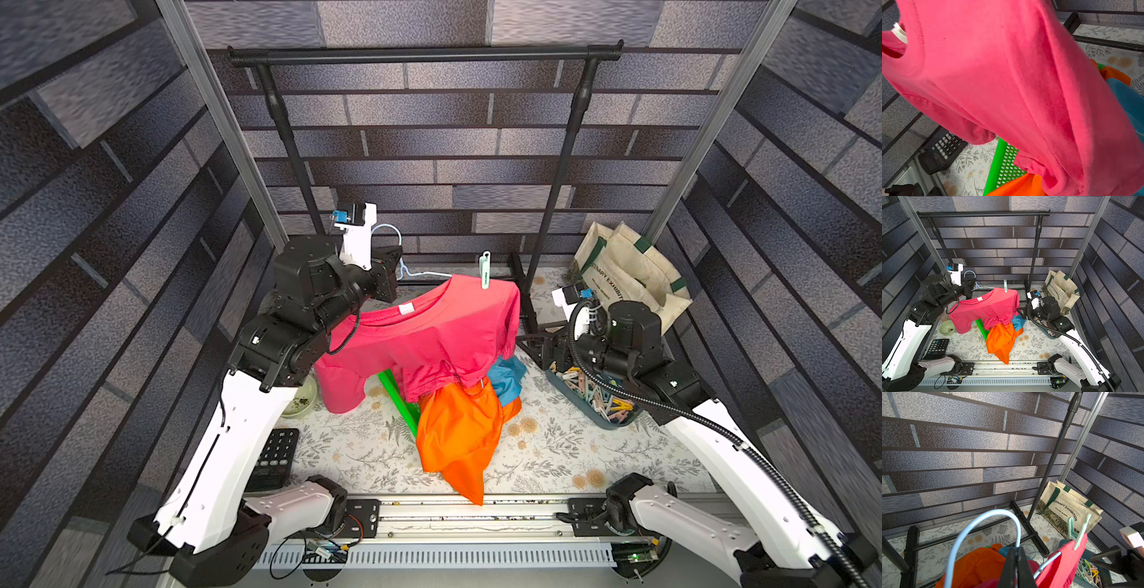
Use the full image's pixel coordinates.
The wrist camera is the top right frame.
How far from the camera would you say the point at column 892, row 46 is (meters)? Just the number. 0.272
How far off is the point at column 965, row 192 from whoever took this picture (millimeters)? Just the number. 553
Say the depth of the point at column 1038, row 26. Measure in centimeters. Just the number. 9.4
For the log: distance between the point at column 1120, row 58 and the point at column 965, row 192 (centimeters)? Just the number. 56.4
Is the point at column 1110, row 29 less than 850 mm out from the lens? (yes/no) yes
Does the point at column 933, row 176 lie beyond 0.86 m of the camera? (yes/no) no
